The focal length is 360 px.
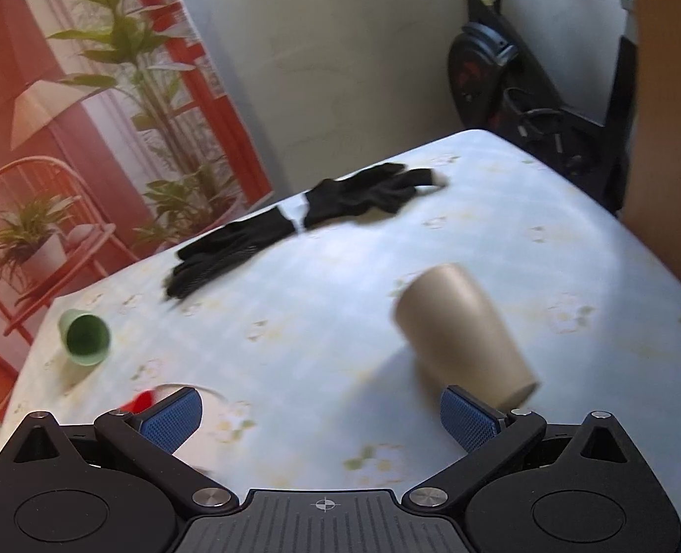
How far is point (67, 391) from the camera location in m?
0.39

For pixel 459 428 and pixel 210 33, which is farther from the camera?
pixel 210 33

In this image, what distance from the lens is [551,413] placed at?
0.22 metres

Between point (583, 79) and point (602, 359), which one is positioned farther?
point (583, 79)

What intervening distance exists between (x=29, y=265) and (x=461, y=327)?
1044 millimetres

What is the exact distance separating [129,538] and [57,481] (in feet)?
0.08

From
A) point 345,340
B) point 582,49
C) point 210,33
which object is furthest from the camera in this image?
point 210,33

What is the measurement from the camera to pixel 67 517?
3.8cm

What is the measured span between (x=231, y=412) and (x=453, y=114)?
149.1 centimetres

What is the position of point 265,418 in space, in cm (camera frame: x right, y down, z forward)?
(-6.2, 11.9, 29.1)

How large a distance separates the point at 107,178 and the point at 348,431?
0.94m

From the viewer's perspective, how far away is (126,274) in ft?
1.84

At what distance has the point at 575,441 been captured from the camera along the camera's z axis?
6.6 centimetres

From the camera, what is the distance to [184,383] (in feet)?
1.13

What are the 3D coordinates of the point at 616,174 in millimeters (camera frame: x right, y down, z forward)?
(630, -245, 646)

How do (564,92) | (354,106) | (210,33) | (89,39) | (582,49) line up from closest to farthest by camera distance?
(89,39) → (582,49) → (564,92) → (210,33) → (354,106)

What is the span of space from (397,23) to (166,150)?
956 mm

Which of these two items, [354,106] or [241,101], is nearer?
[241,101]

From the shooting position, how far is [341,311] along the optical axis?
13.86 inches

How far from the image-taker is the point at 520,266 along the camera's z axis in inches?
12.66

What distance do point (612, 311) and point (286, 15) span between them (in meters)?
1.32

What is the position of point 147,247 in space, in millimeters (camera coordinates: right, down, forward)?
(-570, -93, 994)

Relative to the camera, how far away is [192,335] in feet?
1.29
